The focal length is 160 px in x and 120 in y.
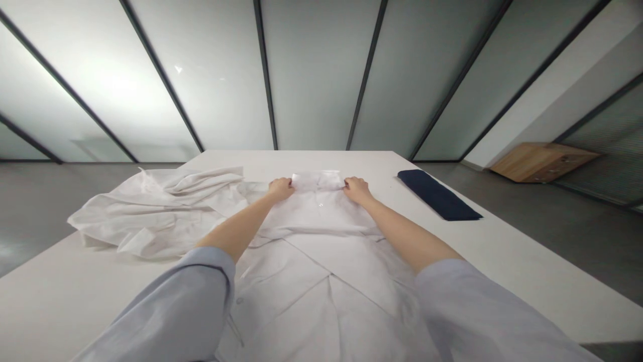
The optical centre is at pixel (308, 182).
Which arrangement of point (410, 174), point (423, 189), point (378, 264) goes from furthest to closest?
point (410, 174) → point (423, 189) → point (378, 264)

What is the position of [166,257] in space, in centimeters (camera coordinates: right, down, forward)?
(-30.8, 21.8, 34.0)

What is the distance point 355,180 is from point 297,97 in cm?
167.1

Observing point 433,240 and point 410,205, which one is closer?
point 433,240

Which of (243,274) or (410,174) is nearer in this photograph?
(243,274)

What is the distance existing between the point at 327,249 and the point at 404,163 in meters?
0.719

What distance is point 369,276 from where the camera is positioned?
316 mm

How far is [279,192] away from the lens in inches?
17.33

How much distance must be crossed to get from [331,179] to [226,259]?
374 mm

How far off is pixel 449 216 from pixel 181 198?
0.791 metres

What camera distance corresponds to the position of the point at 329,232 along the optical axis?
40.3cm

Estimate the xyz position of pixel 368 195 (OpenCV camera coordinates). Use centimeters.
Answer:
(17.6, 5.3, 45.4)

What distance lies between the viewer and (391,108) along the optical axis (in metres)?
1.800

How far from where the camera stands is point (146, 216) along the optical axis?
396 mm

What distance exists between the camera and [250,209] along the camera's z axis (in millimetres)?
348

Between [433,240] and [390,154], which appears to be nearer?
[433,240]

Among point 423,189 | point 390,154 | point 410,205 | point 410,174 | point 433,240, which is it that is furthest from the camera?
point 390,154

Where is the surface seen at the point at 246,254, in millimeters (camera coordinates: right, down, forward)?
(-141, 221, 358)

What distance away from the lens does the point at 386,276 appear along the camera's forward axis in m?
0.317

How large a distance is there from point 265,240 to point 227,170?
33.2 centimetres

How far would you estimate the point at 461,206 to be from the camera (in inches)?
20.67

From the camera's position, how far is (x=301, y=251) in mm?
361

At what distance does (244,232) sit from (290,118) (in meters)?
1.907
